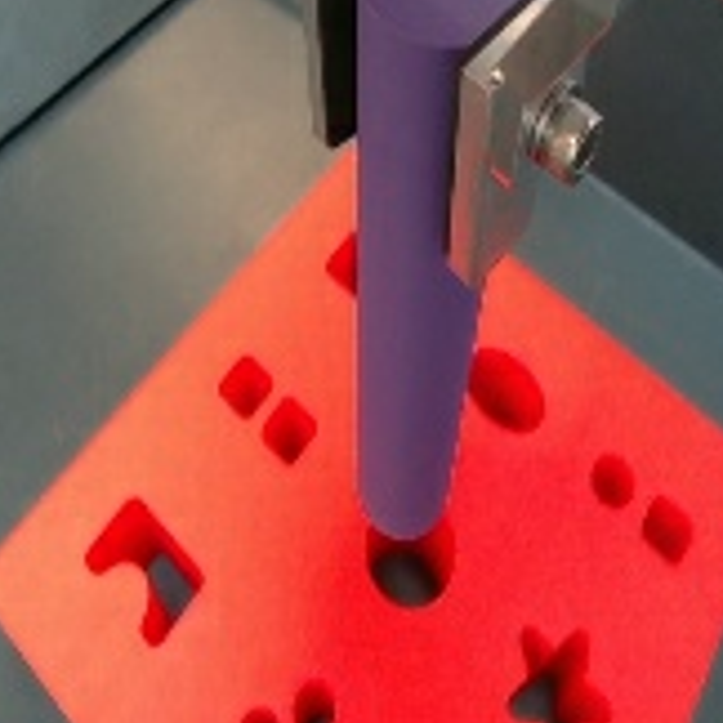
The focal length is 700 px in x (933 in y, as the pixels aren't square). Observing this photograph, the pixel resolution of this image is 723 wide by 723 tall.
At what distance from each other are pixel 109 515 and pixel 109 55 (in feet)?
0.88

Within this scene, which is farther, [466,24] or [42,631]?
[42,631]

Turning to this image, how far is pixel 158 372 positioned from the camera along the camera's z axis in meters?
0.30

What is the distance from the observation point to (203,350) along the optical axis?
1.014 ft

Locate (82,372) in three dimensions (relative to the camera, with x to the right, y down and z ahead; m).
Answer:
(-0.142, 0.004, 0.360)

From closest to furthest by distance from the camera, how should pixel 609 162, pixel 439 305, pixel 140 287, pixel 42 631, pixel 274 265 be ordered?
pixel 439 305, pixel 42 631, pixel 274 265, pixel 140 287, pixel 609 162

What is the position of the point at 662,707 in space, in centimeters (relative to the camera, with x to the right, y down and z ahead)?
(11.0, 9.5, 25.5)

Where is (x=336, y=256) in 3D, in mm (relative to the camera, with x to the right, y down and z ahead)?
(-12, -38, 334)

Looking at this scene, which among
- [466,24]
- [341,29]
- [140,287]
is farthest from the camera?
[140,287]

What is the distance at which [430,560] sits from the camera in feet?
1.01

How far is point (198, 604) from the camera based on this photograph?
0.874 feet

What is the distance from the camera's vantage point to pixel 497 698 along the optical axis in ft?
0.84

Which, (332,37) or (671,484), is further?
(671,484)

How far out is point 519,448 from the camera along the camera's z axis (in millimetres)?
294

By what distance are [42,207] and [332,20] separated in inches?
12.48

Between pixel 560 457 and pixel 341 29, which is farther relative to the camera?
pixel 560 457

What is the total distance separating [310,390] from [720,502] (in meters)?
0.18

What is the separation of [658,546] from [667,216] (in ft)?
0.55

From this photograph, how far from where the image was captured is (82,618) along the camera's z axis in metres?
0.26

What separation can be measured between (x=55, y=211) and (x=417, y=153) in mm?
324

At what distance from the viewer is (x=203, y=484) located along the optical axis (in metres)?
0.28

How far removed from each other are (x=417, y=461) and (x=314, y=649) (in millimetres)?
82

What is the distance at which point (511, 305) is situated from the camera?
0.32 meters
